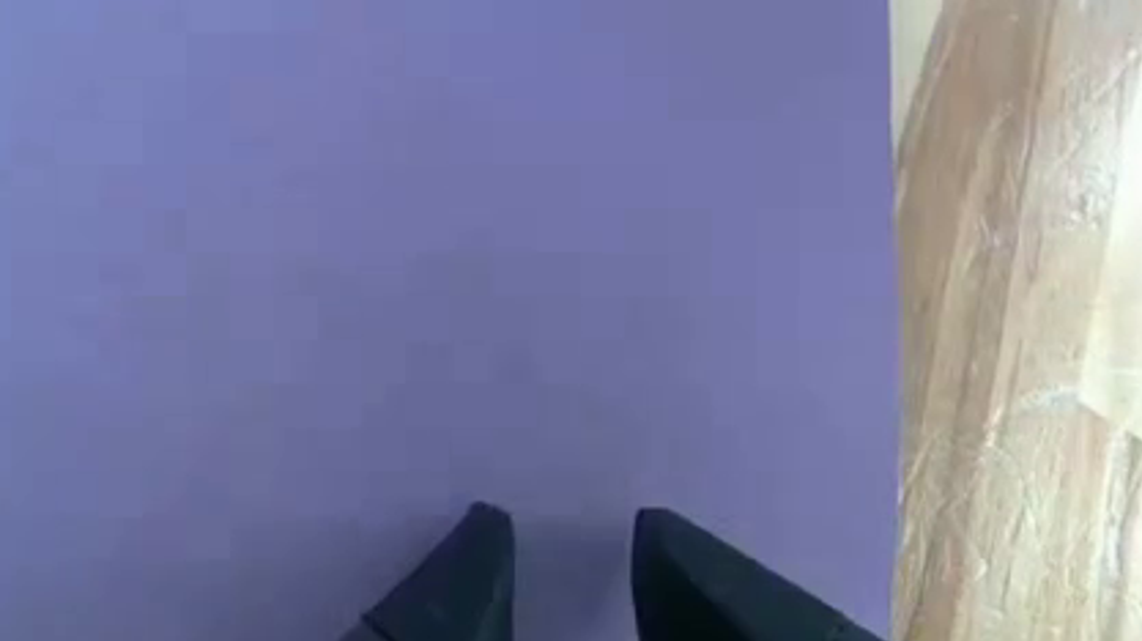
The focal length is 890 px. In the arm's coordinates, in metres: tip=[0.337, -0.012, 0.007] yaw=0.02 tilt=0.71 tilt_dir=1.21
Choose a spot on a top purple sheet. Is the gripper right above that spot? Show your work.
Top purple sheet: pixel (560, 450)
Spot straight below the gripper: (578, 561)
Offset right in the picture ≈ -0.003 m
Offset up in the picture ≈ 0.013 m
Picture right, in the arm's axes = (cos(yaw), sin(yaw)) = (cos(0.02), sin(0.02)) = (1.000, 0.020)
Picture up, in the arm's axes = (-sin(yaw), cos(yaw)) = (-0.020, 1.000)
Move = offset right × picture right + offset up × picture up = -0.003 × (1.000, 0.020) + 0.013 × (-0.020, 1.000) = (-0.003, 0.013) m
Target = tip + move = (0.337, -0.012) + (-0.003, 0.013) = (0.334, 0.001) m
Length of the move = √((-0.003)² + 0.013²) = 0.013 m
Lined up (within 0.02 m)? 0.013 < 0.02, so yes
